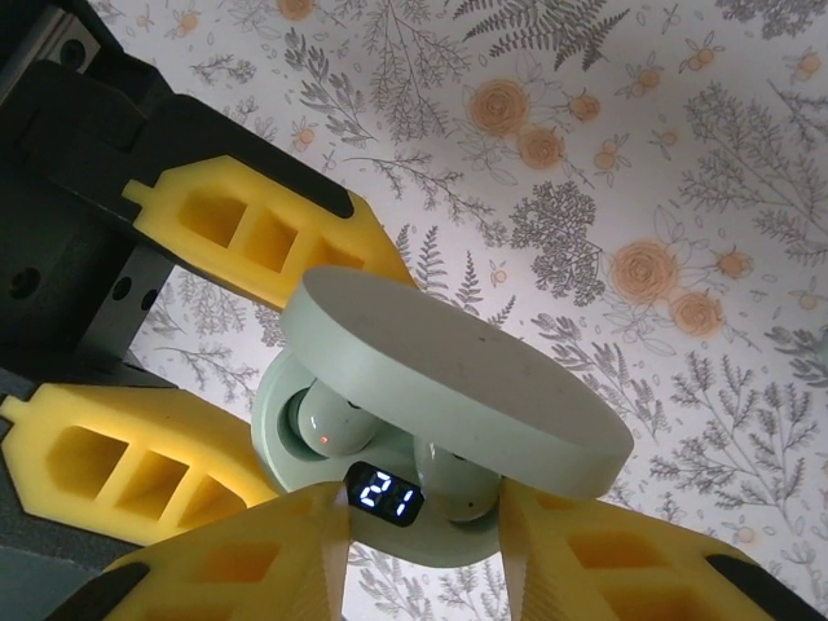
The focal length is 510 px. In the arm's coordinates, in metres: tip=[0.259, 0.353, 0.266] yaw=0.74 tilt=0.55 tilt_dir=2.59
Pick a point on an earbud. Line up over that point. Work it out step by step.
Earbud: pixel (463, 490)
Spot straight below the gripper: (424, 502)
Error right in the picture ≈ 0.007 m
Error up in the picture ≈ 0.003 m
Picture right, in the arm's axes = (cos(yaw), sin(yaw)) = (cos(0.74), sin(0.74)) = (0.738, 0.674)
Picture up, in the arm's axes = (-sin(yaw), cos(yaw)) = (-0.674, 0.738)
Move = error right · picture right + error up · picture up = 0.007 · (0.738, 0.674) + 0.003 · (-0.674, 0.738) = (0.003, 0.007) m
New position = tip + move = (0.259, 0.353) + (0.003, 0.007) = (0.262, 0.360) m
Distance to move = √(0.003² + 0.007²) = 0.008 m
Lined up to begin with (within 0.02 m)? 0.008 < 0.02, so yes
